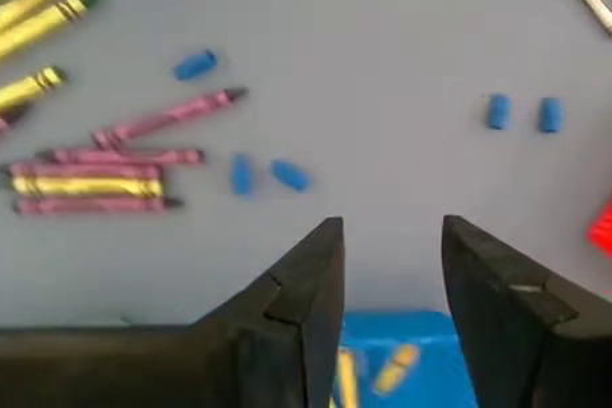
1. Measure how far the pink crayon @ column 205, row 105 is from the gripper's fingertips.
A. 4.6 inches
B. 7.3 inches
B.
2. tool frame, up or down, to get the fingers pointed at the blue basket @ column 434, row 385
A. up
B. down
B.
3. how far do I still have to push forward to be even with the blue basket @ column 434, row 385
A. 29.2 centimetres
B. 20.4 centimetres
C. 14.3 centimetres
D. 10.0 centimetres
C.
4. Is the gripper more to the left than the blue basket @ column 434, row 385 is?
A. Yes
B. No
A.
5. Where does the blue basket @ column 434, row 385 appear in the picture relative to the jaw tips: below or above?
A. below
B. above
A.
